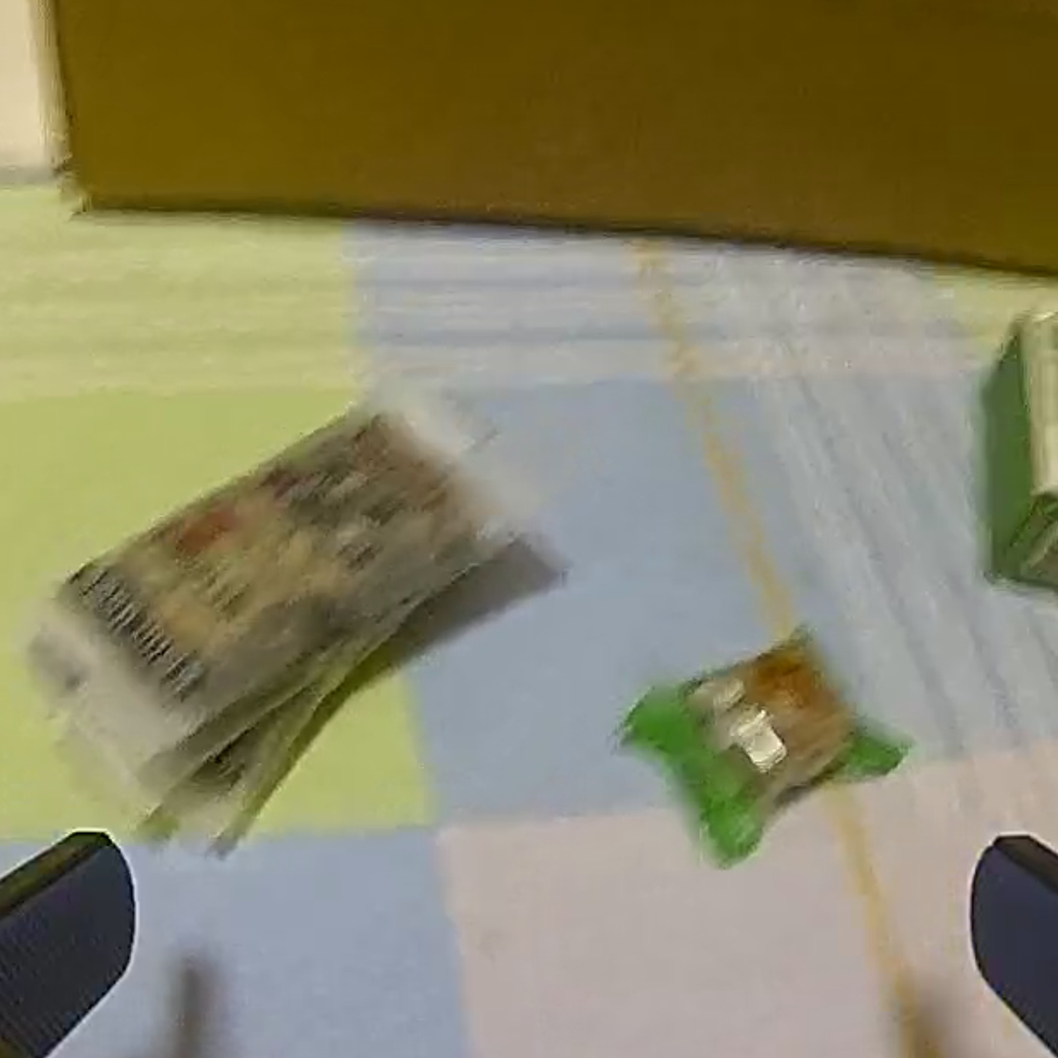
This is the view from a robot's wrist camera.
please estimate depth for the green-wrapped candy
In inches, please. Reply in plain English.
8.4 inches.
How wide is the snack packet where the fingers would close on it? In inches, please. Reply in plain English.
Around 1.7 inches, I'd say.
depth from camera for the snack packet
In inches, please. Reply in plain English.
Looks like 7.8 inches.
